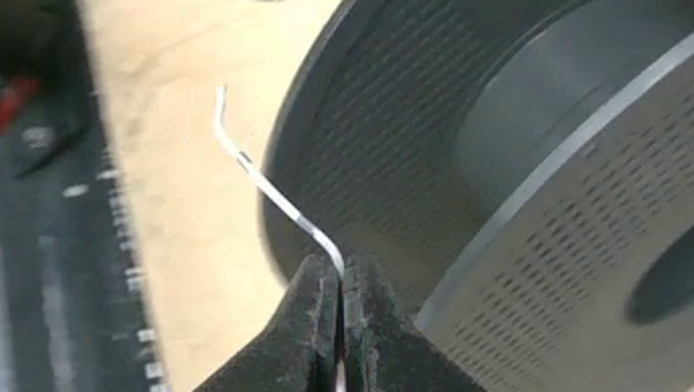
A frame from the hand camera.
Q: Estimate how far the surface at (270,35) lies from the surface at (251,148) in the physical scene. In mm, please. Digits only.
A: 66
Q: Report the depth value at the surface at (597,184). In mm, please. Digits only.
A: 161
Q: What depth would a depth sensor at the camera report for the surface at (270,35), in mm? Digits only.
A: 490
